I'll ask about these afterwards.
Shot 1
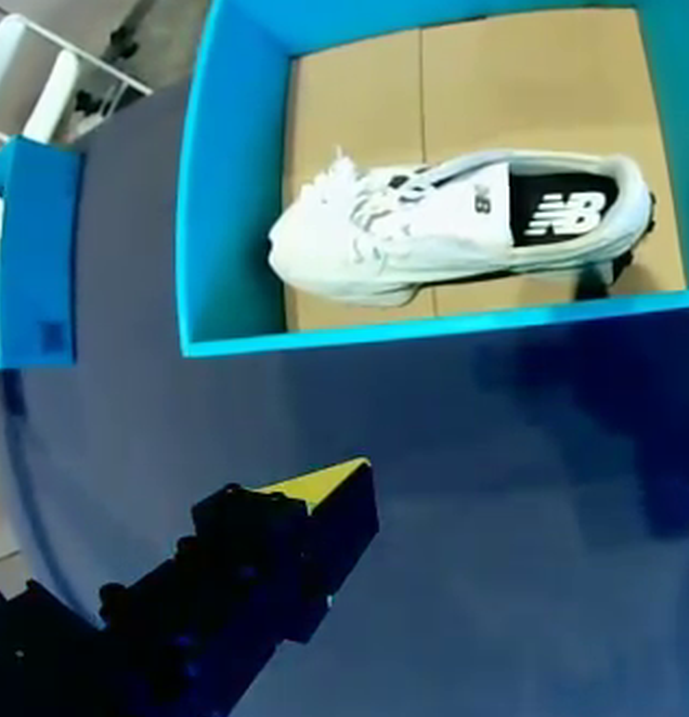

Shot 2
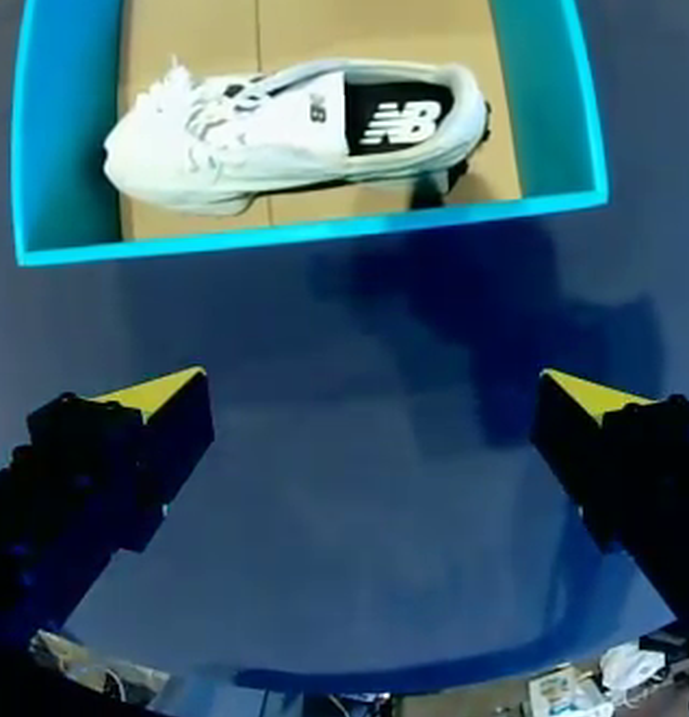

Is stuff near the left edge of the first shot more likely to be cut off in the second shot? yes
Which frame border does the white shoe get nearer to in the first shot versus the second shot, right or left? right
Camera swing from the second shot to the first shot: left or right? left
